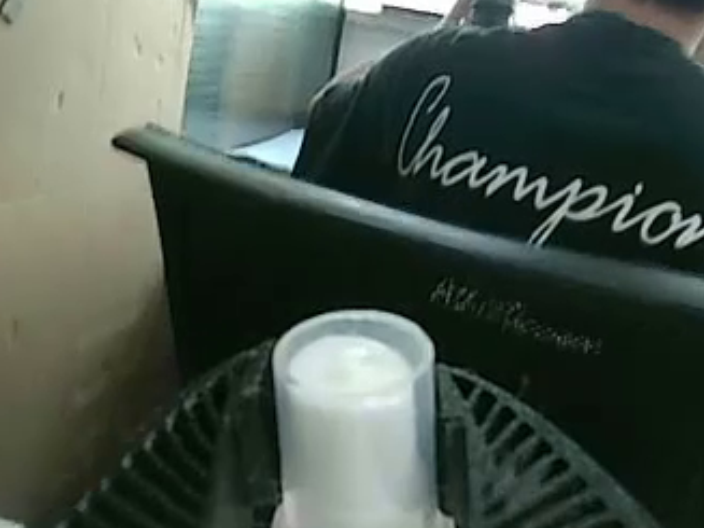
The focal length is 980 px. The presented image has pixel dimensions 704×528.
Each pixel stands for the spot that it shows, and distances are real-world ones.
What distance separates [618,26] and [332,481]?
2.005 feet

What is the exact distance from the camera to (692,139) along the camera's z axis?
0.640 metres

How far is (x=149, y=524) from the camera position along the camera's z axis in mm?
98

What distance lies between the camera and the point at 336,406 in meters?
0.121

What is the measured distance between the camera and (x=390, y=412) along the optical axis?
4.81 inches

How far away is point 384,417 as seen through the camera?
122 millimetres

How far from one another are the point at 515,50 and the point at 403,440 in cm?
59.6

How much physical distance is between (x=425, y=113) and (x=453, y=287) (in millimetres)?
186

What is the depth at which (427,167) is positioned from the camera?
67.8cm

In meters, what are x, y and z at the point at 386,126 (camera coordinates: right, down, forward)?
(0.025, -0.099, 0.700)

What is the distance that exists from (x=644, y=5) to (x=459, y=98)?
5.92 inches

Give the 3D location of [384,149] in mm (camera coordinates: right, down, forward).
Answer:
(23, -82, 698)

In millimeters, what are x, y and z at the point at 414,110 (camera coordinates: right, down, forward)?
(44, -109, 691)

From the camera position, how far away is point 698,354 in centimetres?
52.0

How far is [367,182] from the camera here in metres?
0.702

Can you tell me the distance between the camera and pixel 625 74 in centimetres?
66.0
